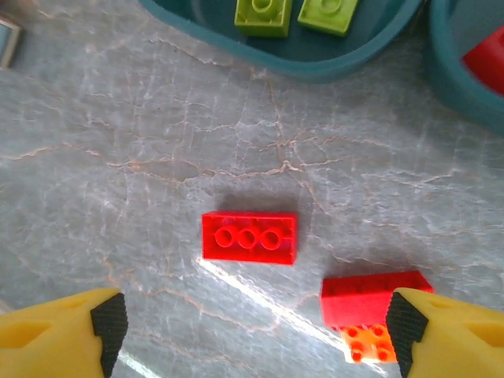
> To keep the orange lego at (370,342) from colliding with the red lego at (235,236), which sideways direction in the image should it not be moved, right or left?
Left.
> True or false: from the camera, it is false that the red lego at (235,236) is right of the orange lego at (370,342)?
True.
